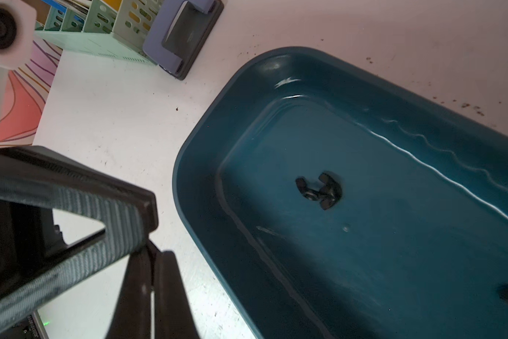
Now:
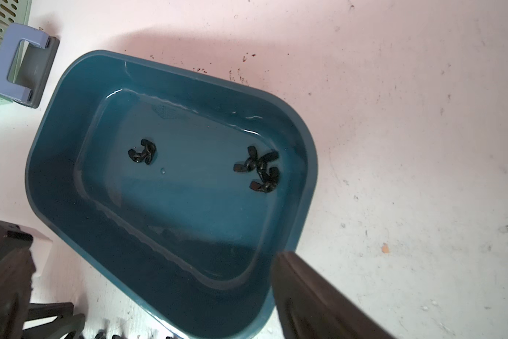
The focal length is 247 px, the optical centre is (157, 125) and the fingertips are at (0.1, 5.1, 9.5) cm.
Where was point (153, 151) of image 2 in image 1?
[337, 197]
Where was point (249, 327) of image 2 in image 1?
out of view
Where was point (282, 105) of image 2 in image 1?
out of view
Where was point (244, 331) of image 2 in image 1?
out of view
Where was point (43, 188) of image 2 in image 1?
[187, 188]
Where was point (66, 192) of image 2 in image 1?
[207, 196]
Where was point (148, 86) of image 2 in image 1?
[348, 101]
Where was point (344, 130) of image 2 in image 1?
out of view
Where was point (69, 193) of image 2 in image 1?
[209, 195]
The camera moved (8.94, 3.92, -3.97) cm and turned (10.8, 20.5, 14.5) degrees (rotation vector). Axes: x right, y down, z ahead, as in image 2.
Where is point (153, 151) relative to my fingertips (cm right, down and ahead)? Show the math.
In image 1: (337, 197)
Lens distortion: small
Corrected for the turn = (337, 197) rotated by (-10.8, -20.5, -14.5) degrees = (247, 200)
Disparity in x = 247 − 153 = 94 px
Pixels from centre = 247 − 157 = 90 px
Depth = (focal length × move right − pixels from centre × move ahead) / disparity = (247 × 8.94 − 90 × (-3.97)) / 94 = (2208.18 − (-357.3)) / 94 = 2565.48 / 94 = 27.3 cm
Right of the camera ≈ -0.4 cm
Down from the camera ≈ 2.7 cm
Offset = (right, down, depth) − fingertips = (-0.4, 2.7, 27.3) − (0.1, 5.1, 9.5) = (-0.5, -2.4, 17.8) cm
If I closed now, would that point be between the fingertips? no
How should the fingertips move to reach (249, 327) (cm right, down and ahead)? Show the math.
In image 1: out of view, so can't triangulate
Depth ≈ 14.9 cm
Right of the camera ≈ 5.6 cm
Down from the camera ≈ 11.4 cm
Offset = (right, down, depth) − fingertips = (5.6, 11.4, 14.9) − (0.1, 5.1, 9.5) = (5.5, 6.3, 5.4) cm
If I closed now, would that point be between the fingertips? no
